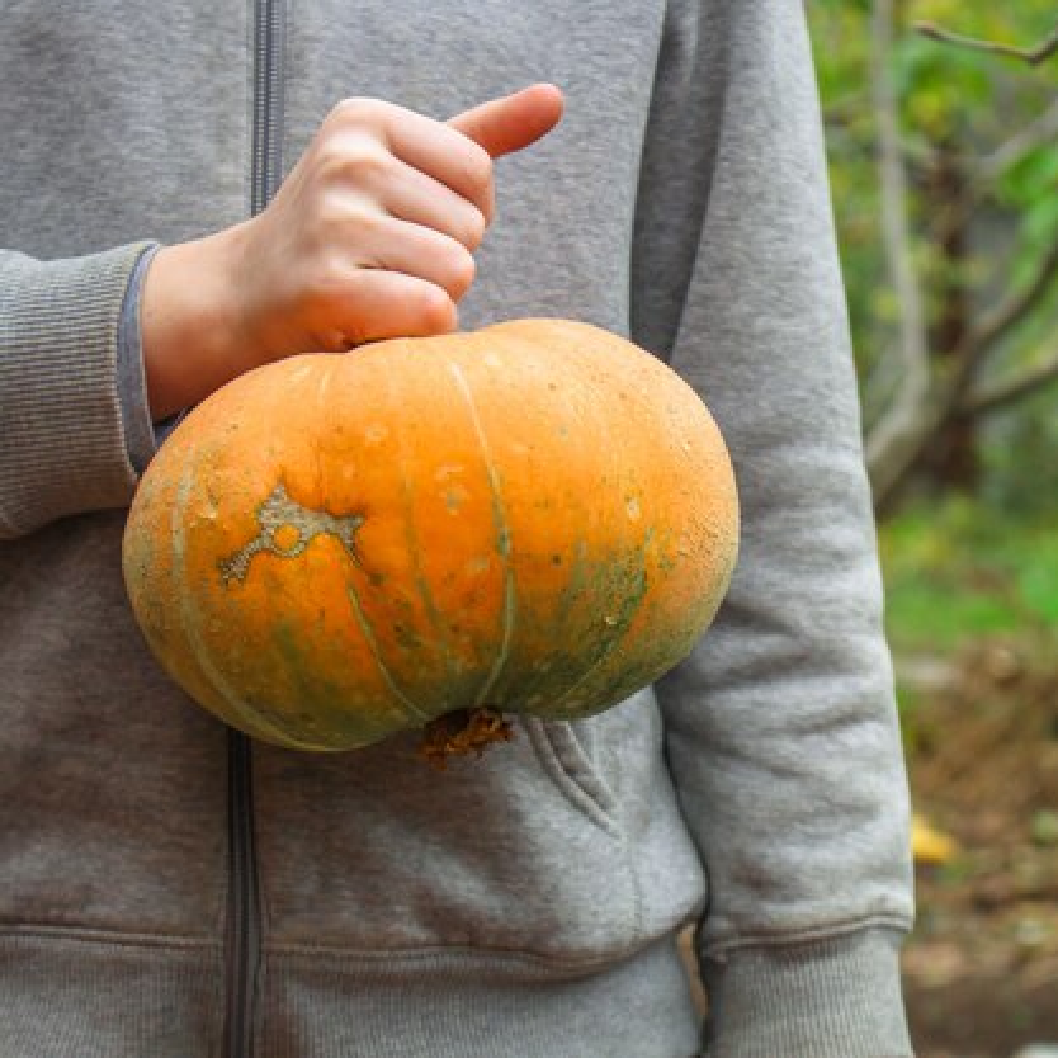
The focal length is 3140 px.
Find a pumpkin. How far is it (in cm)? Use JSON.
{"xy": [432, 539], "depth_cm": 103.5}
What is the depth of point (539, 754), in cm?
123.4
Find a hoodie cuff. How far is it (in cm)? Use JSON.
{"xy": [135, 369], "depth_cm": 113.8}
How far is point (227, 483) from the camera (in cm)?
103.3
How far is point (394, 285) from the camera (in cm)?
107.6
